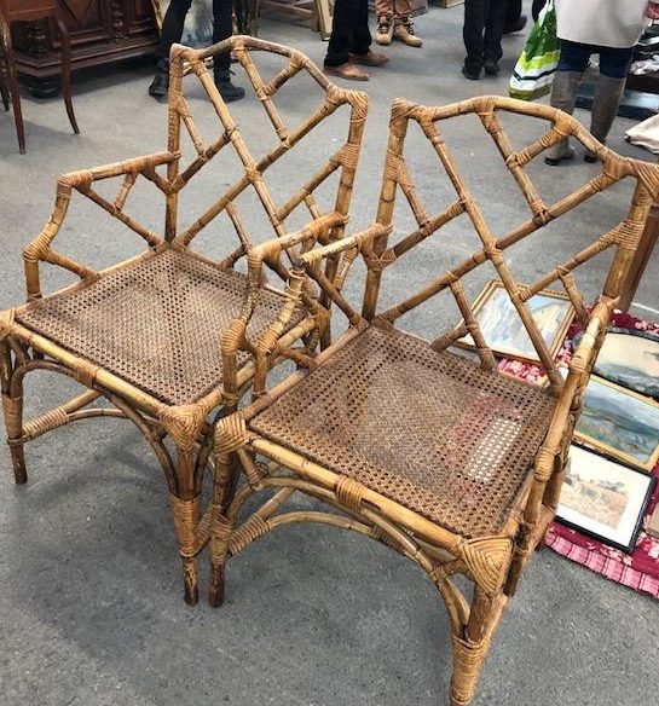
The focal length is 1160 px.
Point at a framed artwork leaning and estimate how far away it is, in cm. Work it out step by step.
Pixel: (512, 323)
Edge pixels: (456, 341), (571, 320)
Apparent size = √((571 − 456)² + (341 − 320)²) = 117 px
Real size ≈ 33.5 cm
Distance from the camera = focal length × real size / apparent size = 1160 × 33.5 / 117 = 332.1 cm
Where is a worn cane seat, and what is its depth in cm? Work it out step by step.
Pixel: (417, 428)
Edge pixels: (284, 394), (531, 459)
Apparent size = √((531 − 284)² + (459 − 394)²) = 255 px
Real size ≈ 50.5 cm
Distance from the camera = focal length × real size / apparent size = 1160 × 50.5 / 255 = 229.7 cm
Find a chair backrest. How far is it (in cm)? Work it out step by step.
Pixel: (246, 155)
Edge pixels: (173, 46), (342, 232)
Apparent size = √((342 − 173)² + (232 − 46)²) = 251 px
Real size ≈ 56.2 cm
Distance from the camera = focal length × real size / apparent size = 1160 × 56.2 / 251 = 259.7 cm
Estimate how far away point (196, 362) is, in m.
2.39
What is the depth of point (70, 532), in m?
2.59
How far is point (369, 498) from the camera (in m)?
2.11
